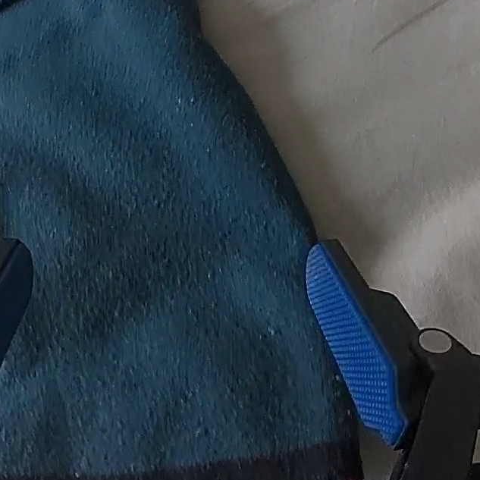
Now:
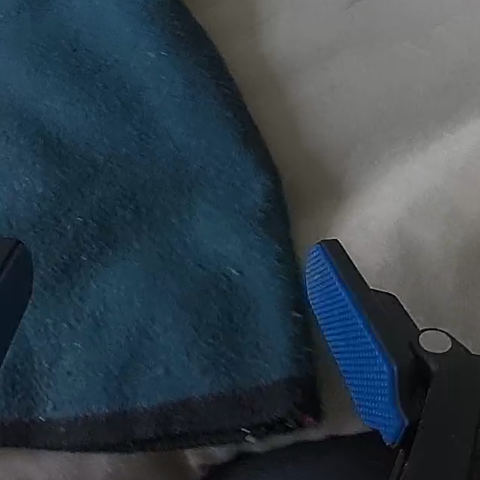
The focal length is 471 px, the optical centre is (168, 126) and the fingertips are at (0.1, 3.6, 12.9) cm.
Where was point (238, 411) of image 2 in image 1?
[278, 474]
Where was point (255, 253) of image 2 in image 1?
[292, 311]
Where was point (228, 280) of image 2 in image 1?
[265, 339]
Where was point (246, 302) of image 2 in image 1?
[283, 362]
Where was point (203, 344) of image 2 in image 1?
[240, 405]
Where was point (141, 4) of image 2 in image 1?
[165, 45]
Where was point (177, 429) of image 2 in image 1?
out of view
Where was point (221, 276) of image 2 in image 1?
[258, 335]
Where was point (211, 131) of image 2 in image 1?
[243, 182]
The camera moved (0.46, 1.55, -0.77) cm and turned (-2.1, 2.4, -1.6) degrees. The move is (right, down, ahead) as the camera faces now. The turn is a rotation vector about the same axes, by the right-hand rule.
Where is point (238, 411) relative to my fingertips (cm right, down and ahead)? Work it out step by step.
In image 1: (278, 474)
Lens distortion: too large to triangulate
Depth by eye ≈ 14.2 cm
Right of the camera ≈ 2.5 cm
Down from the camera ≈ 10.0 cm
Offset = (right, down, depth) - fingertips = (2.5, 10.0, 14.2) - (0.1, 3.6, 12.9) = (2.4, 6.4, 1.3) cm
Between the fingers? no
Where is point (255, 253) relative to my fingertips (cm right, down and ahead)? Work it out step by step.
In image 1: (292, 311)
Lens distortion: too large to triangulate
Depth by eye ≈ 17.6 cm
Right of the camera ≈ 3.4 cm
Down from the camera ≈ 4.9 cm
Offset = (right, down, depth) - fingertips = (3.4, 4.9, 17.6) - (0.1, 3.6, 12.9) = (3.3, 1.3, 4.7) cm
Between the fingers? no
